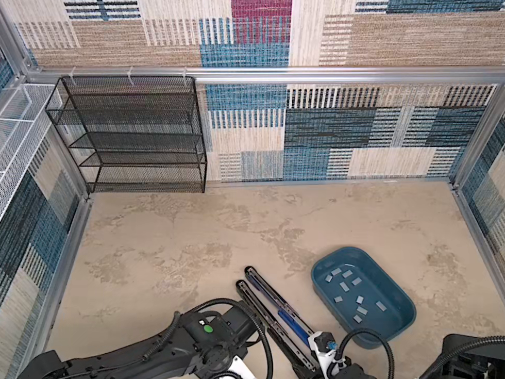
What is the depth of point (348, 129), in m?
1.13
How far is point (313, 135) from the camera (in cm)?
114.2
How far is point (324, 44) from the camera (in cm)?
93.0
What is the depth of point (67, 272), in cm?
105.7
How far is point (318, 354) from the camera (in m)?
0.77
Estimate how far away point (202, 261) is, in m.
1.05
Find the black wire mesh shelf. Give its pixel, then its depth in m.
(126, 134), 1.123 m
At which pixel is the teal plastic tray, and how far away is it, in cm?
(358, 290), 99.3 cm
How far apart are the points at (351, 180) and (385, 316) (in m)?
0.48
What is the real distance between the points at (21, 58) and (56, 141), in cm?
22.9
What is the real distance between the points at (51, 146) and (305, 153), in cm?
73.1
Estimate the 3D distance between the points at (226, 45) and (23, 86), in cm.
48.7
